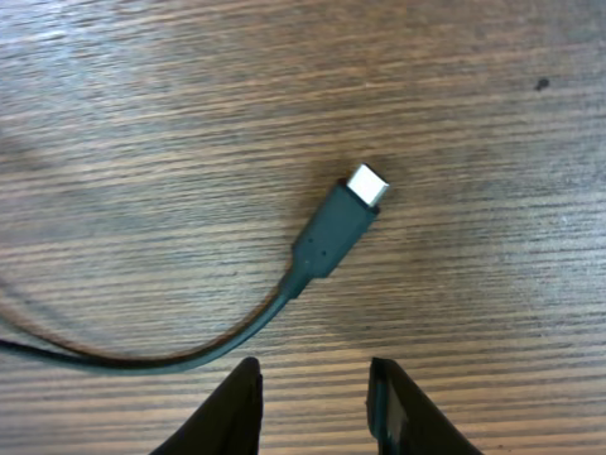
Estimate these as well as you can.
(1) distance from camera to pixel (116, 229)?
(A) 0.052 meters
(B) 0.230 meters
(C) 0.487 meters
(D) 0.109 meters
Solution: D
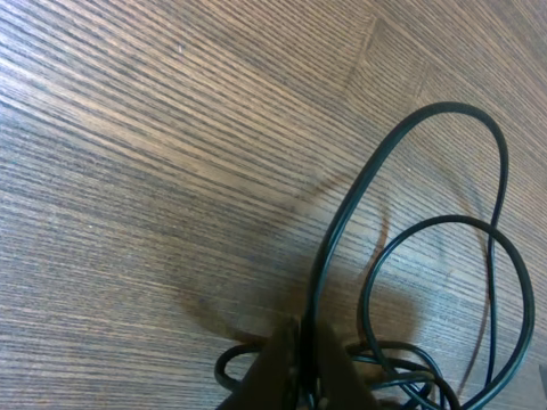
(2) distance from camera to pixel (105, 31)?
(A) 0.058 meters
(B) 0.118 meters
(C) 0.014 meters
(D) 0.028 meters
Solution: B
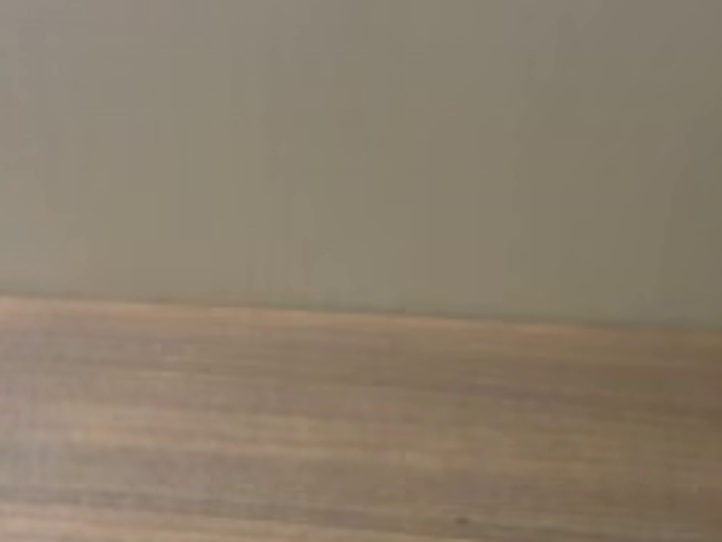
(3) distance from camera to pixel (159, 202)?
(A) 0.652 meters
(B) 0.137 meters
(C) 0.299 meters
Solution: A
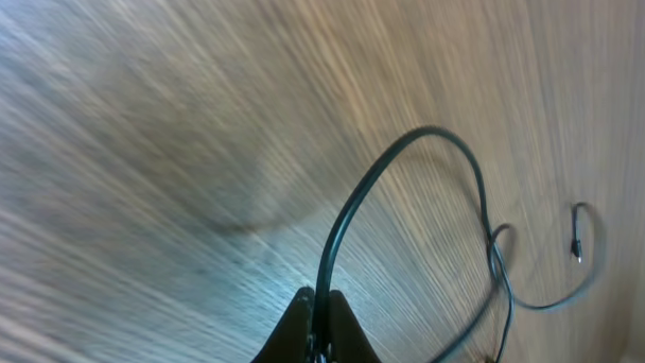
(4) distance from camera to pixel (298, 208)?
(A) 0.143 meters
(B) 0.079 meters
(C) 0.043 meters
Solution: A
